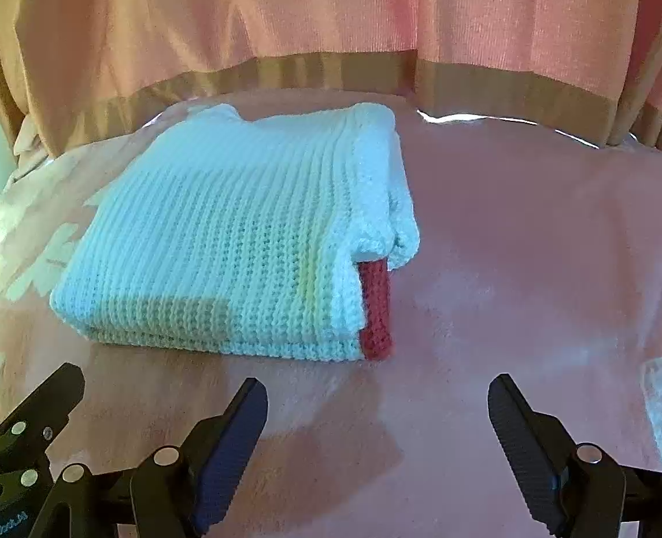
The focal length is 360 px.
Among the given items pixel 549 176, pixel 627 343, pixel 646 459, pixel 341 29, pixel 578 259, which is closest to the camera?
pixel 646 459

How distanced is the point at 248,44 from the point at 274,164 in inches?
13.68

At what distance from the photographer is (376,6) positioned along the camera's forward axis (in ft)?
1.224

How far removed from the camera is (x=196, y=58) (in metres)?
0.437

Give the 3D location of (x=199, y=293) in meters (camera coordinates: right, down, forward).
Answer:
(-0.067, 0.012, 0.175)

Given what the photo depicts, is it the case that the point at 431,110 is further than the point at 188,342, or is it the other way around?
the point at 431,110

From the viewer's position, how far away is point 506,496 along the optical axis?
13.1cm

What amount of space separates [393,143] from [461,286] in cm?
11.8

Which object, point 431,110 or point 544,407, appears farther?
point 431,110

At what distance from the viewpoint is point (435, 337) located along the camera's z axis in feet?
0.660

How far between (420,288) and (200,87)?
47.7 centimetres

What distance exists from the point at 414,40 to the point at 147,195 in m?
0.399

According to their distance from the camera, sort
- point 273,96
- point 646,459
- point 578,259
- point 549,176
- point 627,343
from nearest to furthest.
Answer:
point 646,459
point 627,343
point 578,259
point 549,176
point 273,96

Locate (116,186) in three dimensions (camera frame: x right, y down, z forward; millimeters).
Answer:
(-170, -66, 241)

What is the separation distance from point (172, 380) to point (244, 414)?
0.129 m

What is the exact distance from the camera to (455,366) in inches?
7.33

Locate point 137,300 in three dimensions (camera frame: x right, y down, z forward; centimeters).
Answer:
(-11.0, 1.6, 18.1)

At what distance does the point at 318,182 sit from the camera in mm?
191

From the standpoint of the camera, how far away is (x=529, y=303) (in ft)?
0.691

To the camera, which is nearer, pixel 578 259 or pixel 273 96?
pixel 578 259

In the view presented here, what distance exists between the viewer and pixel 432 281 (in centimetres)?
23.2

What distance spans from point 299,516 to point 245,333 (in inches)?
3.66

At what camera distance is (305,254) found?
6.51 inches
